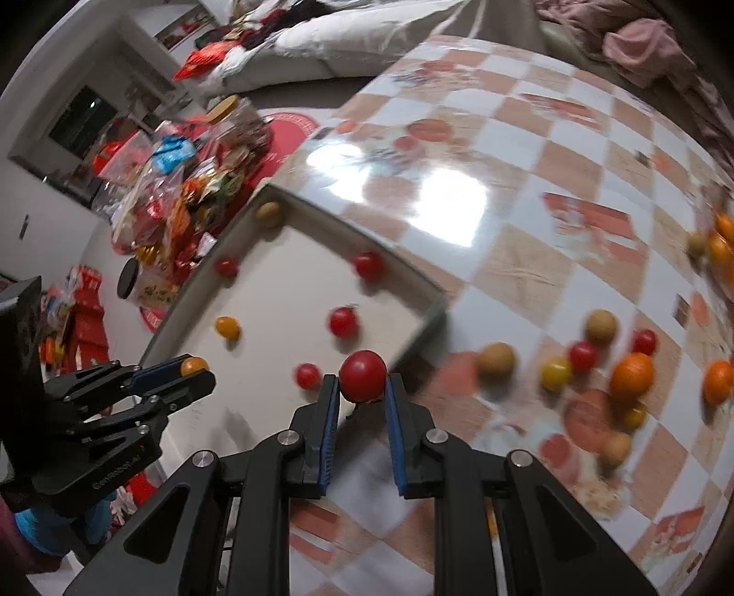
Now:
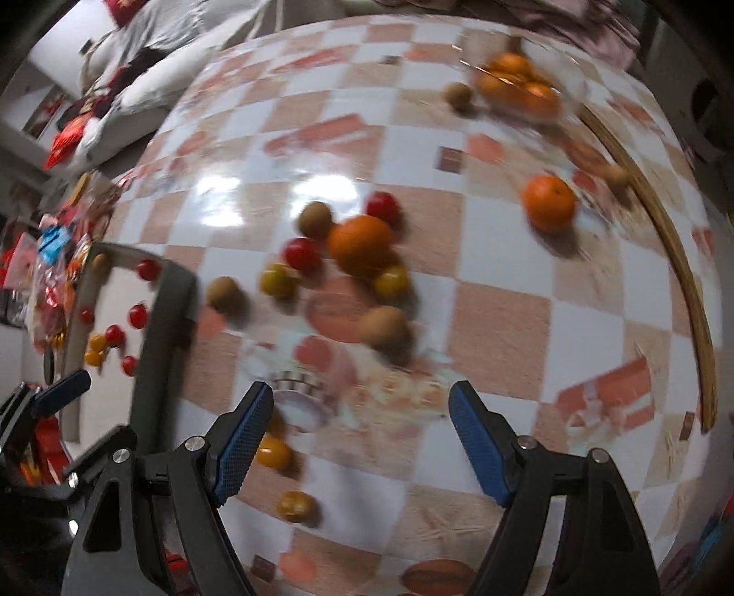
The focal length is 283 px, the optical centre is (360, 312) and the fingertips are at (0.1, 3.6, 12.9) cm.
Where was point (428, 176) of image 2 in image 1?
[669, 322]
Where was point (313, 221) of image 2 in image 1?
[600, 330]
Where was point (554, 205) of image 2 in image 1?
[722, 390]
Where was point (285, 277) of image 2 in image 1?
[566, 375]
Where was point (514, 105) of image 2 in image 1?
[723, 274]
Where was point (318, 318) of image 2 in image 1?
[571, 421]
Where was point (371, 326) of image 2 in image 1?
[616, 450]
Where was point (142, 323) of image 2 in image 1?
[348, 335]
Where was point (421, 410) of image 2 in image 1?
[600, 512]
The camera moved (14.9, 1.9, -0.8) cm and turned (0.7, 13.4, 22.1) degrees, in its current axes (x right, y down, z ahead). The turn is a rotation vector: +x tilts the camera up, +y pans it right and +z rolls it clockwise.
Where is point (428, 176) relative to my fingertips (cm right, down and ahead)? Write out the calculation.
In image 1: (669, 322)
Lens distortion: too large to triangulate
Depth: about 18.0 cm
Right of the camera: about 4.9 cm
Down from the camera: about -9.7 cm
From the fingertips = (right, down, depth) - fingertips = (4.9, -9.7, 18.0) - (0.1, 3.6, 12.9) = (4.8, -13.3, 5.1) cm
Would the fingertips close on that exact spot? no
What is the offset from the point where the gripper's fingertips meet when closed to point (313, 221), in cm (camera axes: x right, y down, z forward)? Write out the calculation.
In image 1: (600, 330)
Lens distortion: too large to triangulate
Depth: about 16.9 cm
Right of the camera: about -2.9 cm
Down from the camera: about -5.7 cm
From the fingertips = (right, down, depth) - fingertips = (-2.9, -5.7, 16.9) - (0.1, 3.6, 12.9) = (-3.0, -9.3, 4.0) cm
Would the fingertips close on that exact spot? no
